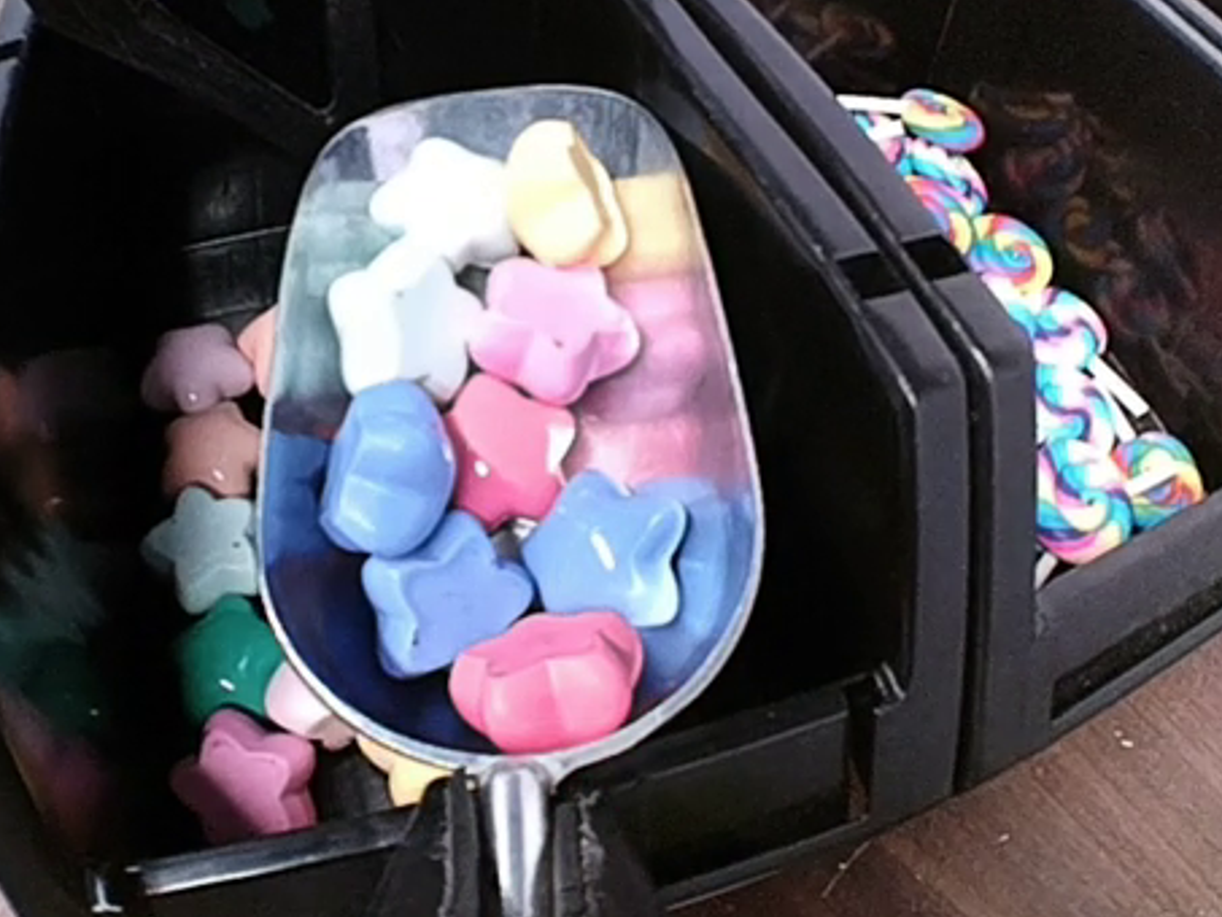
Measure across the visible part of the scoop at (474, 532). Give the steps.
Physical span: about 5.7 cm
Endpoints: (260, 532), (762, 532)
Span in the image = 762 - 260 = 502 px
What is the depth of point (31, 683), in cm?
9.2
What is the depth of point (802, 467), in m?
0.120
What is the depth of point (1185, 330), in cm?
17.1
